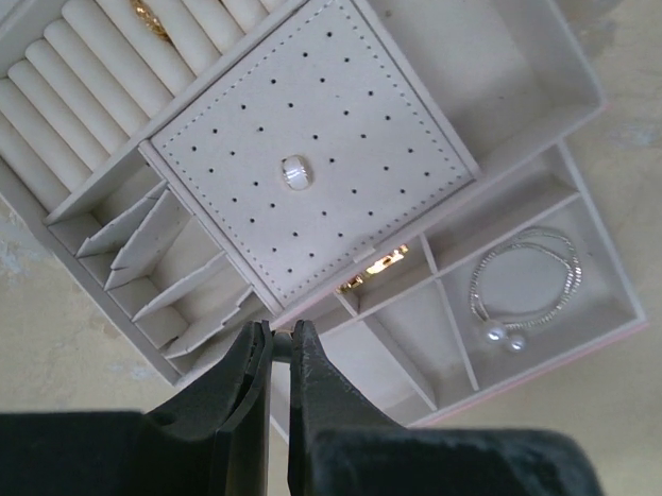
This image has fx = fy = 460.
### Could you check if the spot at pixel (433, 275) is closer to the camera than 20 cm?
no

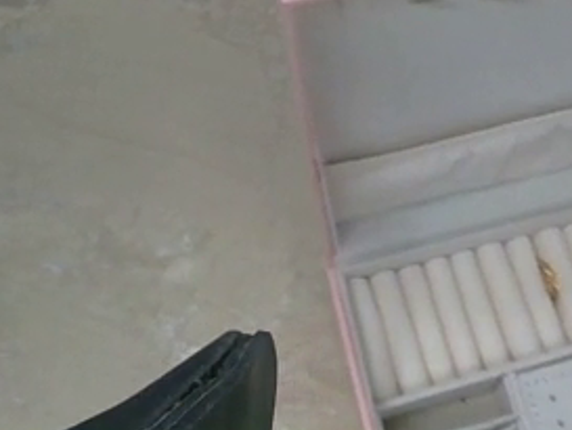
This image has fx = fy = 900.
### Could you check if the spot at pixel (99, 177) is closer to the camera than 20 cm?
no

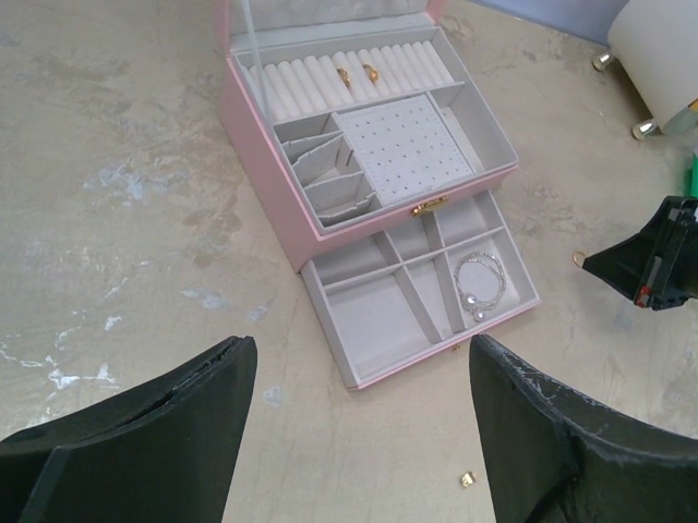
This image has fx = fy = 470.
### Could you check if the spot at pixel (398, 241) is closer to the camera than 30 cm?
no

